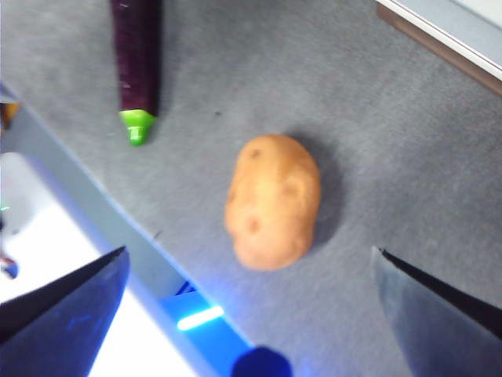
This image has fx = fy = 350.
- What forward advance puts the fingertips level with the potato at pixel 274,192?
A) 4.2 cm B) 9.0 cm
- B
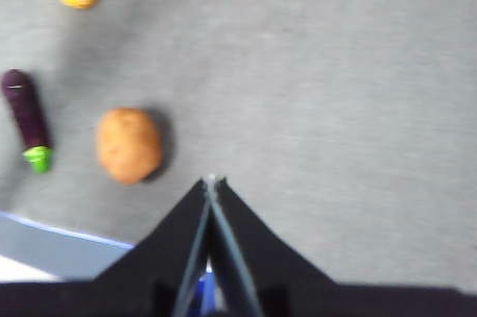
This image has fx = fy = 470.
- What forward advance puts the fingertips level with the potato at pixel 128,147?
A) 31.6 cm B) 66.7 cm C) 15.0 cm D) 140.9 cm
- A
